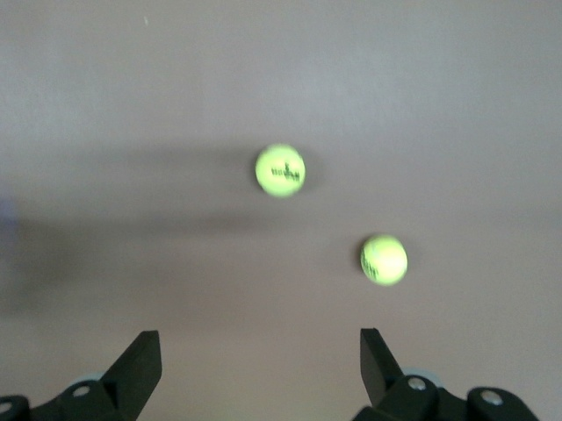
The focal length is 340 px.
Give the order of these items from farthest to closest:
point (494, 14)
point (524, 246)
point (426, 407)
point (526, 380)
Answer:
point (526, 380)
point (524, 246)
point (494, 14)
point (426, 407)

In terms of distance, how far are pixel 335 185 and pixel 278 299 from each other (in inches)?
8.41

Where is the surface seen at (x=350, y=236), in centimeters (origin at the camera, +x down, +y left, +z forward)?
(3.9, -10.8, 54.4)

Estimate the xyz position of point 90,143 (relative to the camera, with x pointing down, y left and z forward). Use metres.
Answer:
(-0.103, 0.289, 0.505)

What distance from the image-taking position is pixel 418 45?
1.540 feet

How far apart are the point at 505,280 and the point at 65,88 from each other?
2.458 ft

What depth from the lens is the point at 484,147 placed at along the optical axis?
0.507 m

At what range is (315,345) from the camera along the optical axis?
1.956ft

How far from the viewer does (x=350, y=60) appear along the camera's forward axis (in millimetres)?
475

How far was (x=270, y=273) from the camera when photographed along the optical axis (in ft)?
1.838

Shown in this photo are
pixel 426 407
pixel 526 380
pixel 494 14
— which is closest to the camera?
pixel 426 407

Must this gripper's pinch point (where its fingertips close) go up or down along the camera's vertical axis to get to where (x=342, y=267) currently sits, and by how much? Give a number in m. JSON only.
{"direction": "down", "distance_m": 0.031}

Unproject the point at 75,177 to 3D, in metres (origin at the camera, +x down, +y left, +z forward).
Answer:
(-0.053, 0.318, 0.518)

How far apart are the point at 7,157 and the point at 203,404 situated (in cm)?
53.2

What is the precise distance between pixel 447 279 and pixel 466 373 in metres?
0.197

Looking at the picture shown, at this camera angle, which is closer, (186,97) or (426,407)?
(426,407)

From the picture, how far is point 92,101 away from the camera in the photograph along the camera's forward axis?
1.605 feet

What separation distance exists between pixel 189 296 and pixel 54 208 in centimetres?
25.5

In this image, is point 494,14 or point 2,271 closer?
point 494,14

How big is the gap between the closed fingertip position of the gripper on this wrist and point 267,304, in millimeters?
423

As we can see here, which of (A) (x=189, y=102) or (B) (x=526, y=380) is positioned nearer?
(A) (x=189, y=102)

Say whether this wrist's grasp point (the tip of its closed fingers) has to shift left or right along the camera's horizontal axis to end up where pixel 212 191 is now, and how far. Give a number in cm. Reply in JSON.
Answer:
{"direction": "left", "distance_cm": 9.7}

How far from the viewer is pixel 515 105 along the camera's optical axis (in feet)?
1.610

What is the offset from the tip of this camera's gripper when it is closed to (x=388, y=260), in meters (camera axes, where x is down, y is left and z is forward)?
(0.010, -0.163, 0.325)

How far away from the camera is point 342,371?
61.1 centimetres

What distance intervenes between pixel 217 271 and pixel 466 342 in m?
0.454

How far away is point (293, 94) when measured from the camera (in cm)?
48.7
